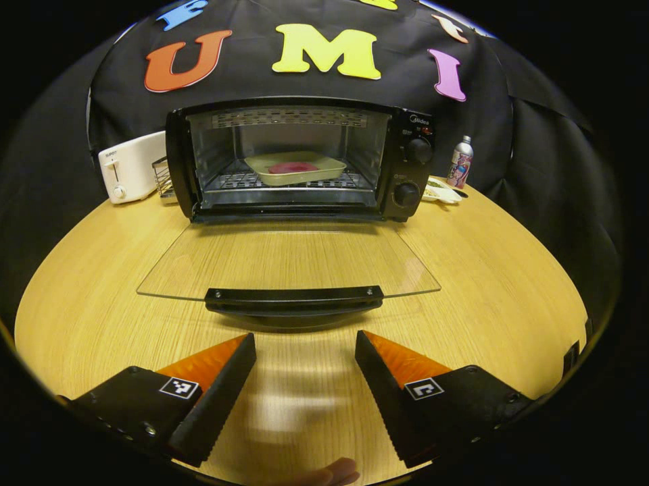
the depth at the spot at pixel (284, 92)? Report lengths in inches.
18.0 inches

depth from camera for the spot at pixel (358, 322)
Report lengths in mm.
183 millimetres

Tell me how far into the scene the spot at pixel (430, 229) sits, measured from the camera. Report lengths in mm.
322 millimetres

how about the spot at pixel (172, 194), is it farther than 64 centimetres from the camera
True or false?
False

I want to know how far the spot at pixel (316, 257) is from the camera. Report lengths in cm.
24.8 centimetres

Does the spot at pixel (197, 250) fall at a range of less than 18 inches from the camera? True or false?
True

